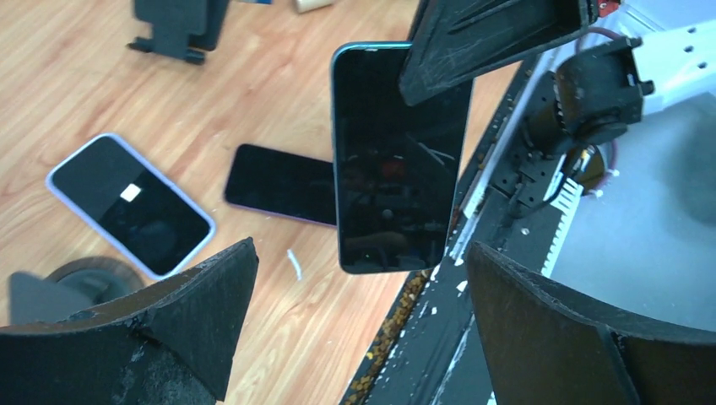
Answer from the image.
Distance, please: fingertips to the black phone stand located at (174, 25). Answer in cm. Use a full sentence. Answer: From the end effector fingertips to the black phone stand located at (174, 25) it is 35.0 centimeters.
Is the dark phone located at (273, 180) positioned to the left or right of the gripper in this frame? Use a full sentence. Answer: To center on the dark phone located at (273, 180), the arm must translate left.
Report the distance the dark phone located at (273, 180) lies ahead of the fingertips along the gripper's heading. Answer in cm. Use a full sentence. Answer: Projected onto the approach axis, the distance from the fingertips to the dark phone located at (273, 180) comes to 18.3 centimeters.
